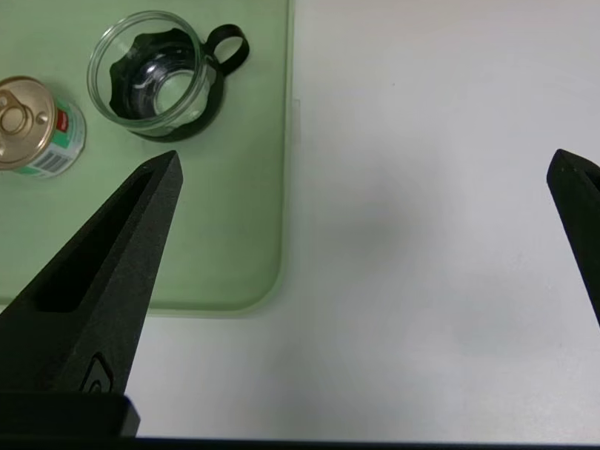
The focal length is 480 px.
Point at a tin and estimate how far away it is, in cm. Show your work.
Pixel: (26, 123)
Edges: (19, 172), (36, 80)
Size in the image = √((36 − 19)² + (172 − 80)²) = 94 px
Actual size ≈ 6.3 cm
Distance = focal length × actual size ÷ size in the image = 480 × 6.3 ÷ 94 = 32.2 cm
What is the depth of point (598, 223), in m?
0.095
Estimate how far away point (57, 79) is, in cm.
36.1
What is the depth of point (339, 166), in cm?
30.6
